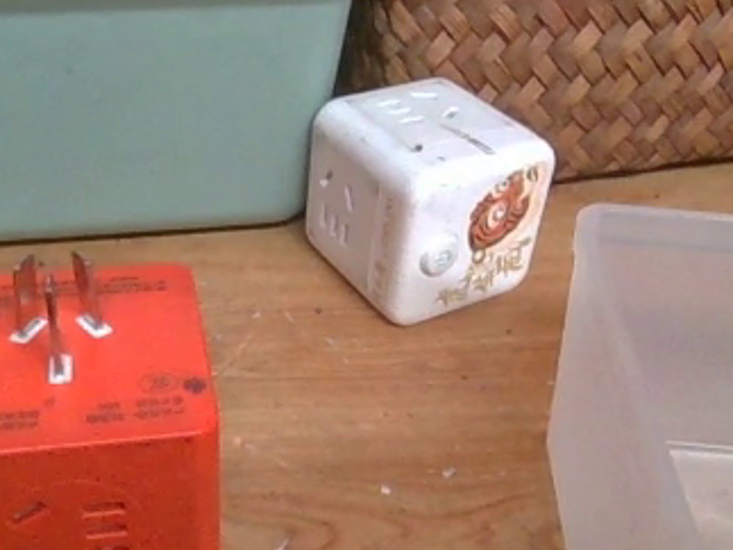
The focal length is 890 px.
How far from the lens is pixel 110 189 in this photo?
291mm

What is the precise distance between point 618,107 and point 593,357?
0.18m

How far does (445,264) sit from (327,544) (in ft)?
0.32

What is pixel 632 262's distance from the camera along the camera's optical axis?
22.3 centimetres

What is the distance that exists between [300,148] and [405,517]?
131mm

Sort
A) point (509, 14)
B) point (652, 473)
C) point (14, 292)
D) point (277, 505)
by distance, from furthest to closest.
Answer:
point (509, 14), point (277, 505), point (14, 292), point (652, 473)

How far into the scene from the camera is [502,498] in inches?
9.24

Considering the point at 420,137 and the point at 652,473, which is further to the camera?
the point at 420,137

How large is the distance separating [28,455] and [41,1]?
0.14m

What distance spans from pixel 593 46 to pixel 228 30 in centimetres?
14.1

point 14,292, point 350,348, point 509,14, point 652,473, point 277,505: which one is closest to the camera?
point 652,473

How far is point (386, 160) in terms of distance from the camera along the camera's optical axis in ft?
0.87

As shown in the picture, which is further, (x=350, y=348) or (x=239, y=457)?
(x=350, y=348)

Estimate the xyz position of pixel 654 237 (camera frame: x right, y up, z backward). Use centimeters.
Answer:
(6.8, 0.9, -22.1)

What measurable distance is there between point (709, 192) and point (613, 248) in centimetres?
18.3

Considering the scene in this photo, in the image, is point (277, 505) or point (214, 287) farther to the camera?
point (214, 287)

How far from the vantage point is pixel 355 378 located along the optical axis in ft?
0.87

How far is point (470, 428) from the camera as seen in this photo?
0.834 ft

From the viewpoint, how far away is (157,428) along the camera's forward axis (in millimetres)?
160

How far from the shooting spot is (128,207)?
11.73 inches

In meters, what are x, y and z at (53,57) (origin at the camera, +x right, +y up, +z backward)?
(-0.093, 0.064, -0.255)

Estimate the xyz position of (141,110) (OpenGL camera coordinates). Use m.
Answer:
(-0.071, 0.052, -0.274)

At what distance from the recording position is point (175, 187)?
29.7 centimetres
